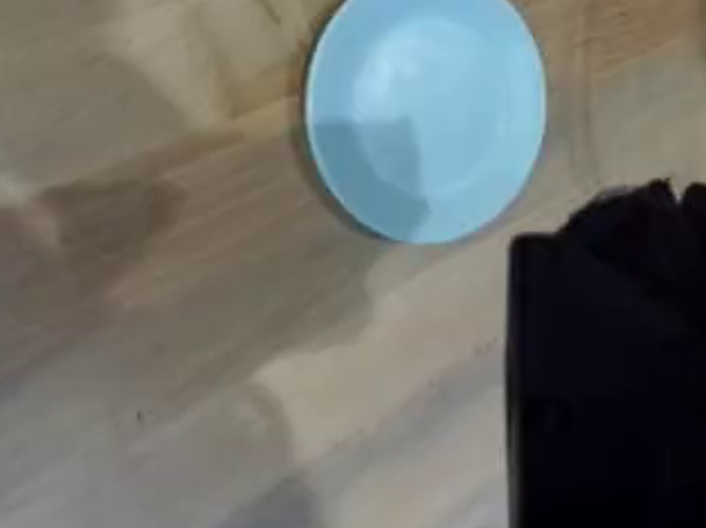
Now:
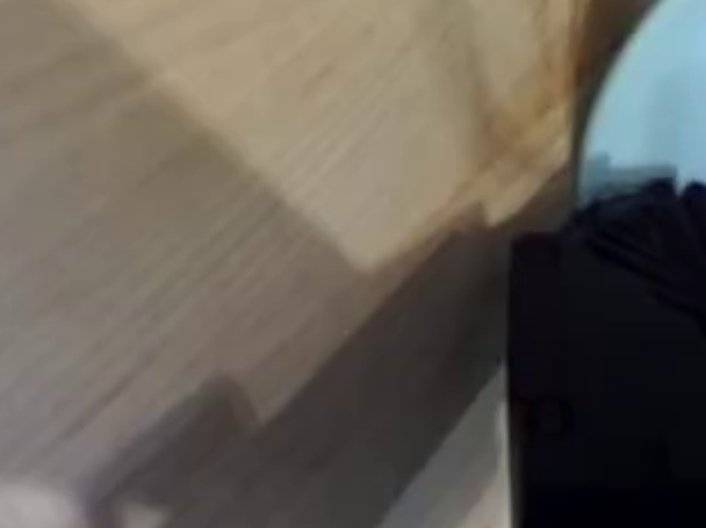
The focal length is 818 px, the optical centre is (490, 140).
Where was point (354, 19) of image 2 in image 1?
[116, 35]
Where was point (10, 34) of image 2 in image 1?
out of view
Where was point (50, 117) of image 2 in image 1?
out of view
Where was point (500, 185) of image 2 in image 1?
[252, 129]
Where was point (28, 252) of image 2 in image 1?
out of view
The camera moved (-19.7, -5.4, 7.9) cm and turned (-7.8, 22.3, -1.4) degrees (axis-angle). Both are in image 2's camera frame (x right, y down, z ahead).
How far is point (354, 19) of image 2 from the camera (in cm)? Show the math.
Match in image 1: (116, 35)
Lens distortion: small
With the camera's turn undone = (116, 35) rotated by (7.8, -22.3, 1.4) degrees = (-403, -156)
Parallax in x = -403 - 354 = -757 px
Pixels from centre = -403 - 490 = -893 px
Depth = (focal length * move right - pixels from centre * move ahead) / parallax = (818 * (-19.7) - (-893) * 7.9) / (-757) = (-16114.6 - (-7054.7)) / (-757) = -9059.9 / (-757) = 12.0 cm
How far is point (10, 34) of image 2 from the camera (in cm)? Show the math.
Match in image 1: out of view, so can't triangulate
Depth ≈ 8.0 cm
